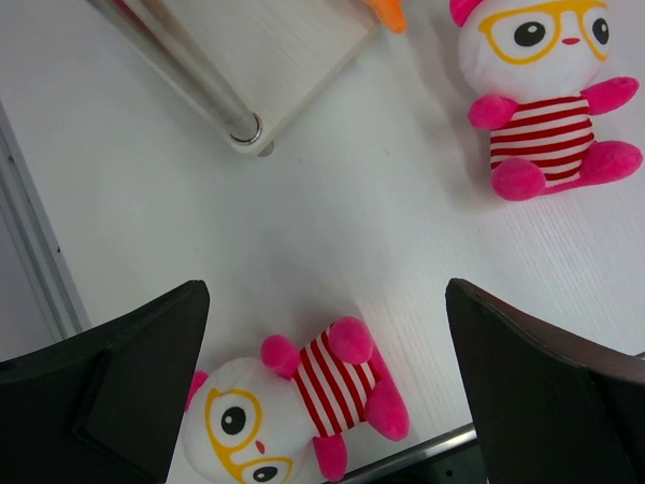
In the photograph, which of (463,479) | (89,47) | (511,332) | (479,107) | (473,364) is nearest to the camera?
(511,332)

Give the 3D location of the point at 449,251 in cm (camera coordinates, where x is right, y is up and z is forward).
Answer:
(12.3, -0.9, 40.6)

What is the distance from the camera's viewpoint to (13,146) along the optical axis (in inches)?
17.80

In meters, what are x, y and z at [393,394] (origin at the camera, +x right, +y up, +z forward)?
(0.061, -0.130, 0.358)

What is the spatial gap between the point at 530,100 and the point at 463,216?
0.117 metres

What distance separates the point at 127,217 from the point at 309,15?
26.6 cm

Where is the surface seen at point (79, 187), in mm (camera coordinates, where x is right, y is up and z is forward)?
(-255, 57, 436)

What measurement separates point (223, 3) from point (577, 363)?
15.32 inches

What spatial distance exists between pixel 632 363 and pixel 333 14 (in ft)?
1.160

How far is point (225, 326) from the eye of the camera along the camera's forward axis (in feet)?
1.386

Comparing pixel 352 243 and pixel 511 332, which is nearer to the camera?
pixel 511 332

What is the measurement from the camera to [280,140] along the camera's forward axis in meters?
0.421

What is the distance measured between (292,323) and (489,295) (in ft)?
1.027

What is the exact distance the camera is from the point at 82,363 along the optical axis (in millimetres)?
78

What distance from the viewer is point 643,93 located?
39.4cm

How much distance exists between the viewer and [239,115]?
1.012 feet

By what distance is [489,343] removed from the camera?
10.9 centimetres

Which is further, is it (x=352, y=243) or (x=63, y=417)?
(x=352, y=243)

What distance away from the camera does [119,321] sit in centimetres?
10.6

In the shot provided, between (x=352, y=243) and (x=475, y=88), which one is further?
(x=352, y=243)

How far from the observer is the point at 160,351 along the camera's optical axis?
11.0 centimetres

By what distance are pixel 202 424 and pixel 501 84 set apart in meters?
0.371

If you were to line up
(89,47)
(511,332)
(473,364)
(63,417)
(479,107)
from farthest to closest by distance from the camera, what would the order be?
(89,47) > (479,107) > (473,364) > (511,332) > (63,417)
